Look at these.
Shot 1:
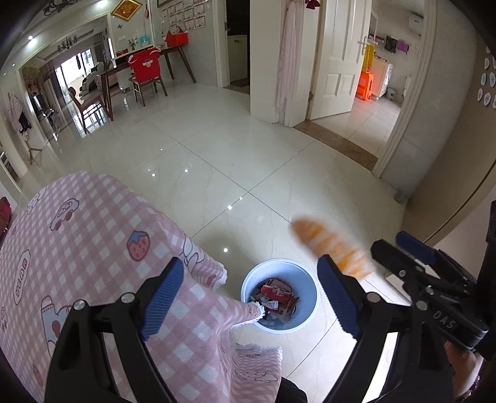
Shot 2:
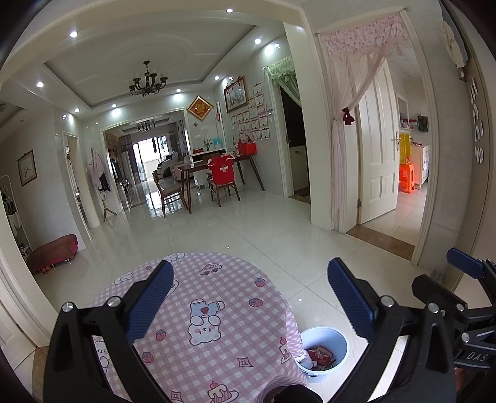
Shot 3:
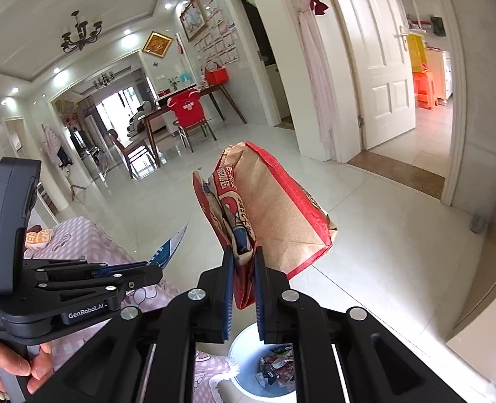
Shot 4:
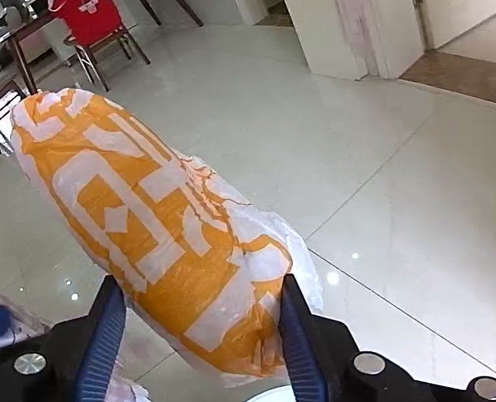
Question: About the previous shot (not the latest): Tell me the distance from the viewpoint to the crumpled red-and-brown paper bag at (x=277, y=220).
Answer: ~0.13 m.

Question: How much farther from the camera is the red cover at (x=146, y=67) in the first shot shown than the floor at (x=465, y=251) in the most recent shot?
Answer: 0.75 m.

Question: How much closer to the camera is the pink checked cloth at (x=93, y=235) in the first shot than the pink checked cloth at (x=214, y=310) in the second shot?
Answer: 0.22 m.

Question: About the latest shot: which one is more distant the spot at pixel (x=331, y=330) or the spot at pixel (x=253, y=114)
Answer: The spot at pixel (x=253, y=114).

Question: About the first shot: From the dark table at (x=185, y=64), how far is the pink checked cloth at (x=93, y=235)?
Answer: ~3.07 m.

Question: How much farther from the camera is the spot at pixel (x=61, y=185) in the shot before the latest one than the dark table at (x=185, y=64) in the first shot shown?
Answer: 0.91 m.

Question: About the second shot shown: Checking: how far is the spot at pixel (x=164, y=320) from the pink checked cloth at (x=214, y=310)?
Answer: ~0.12 m.

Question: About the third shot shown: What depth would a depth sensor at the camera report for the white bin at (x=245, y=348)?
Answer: ~0.55 m.

